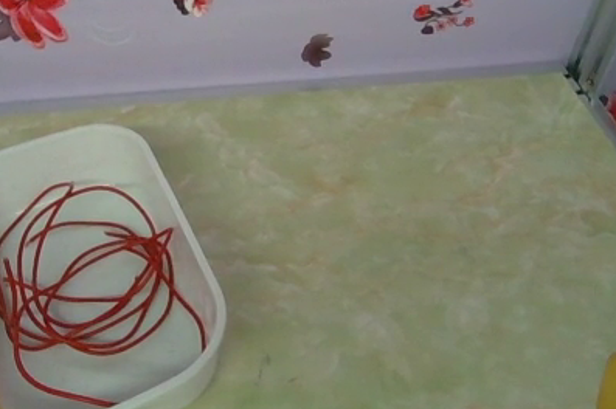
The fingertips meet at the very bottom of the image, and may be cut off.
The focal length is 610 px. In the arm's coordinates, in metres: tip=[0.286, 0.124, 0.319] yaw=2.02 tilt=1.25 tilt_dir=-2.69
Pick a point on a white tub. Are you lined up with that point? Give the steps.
White tub: at (51, 143)
Going straight down, the gripper lands: below the picture
Offset right in the picture: about -0.197 m
Offset up in the picture: about 0.321 m
Picture right, in the arm's axes = (cos(yaw), sin(yaw)) = (cos(2.02), sin(2.02)) = (-0.434, 0.901)
Picture up, in the arm's axes = (-sin(yaw), cos(yaw)) = (-0.901, -0.434)
Move = offset right * picture right + offset up * picture up = -0.197 * (-0.434, 0.901) + 0.321 * (-0.901, -0.434) = (-0.204, -0.317) m
New position = tip + move = (0.286, 0.124) + (-0.204, -0.317) = (0.082, -0.193) m
Length of the move = sqrt((-0.204)^2 + (-0.317)^2) = 0.377 m
Lined up (within 0.02 m)? 0.377 >= 0.02, so no
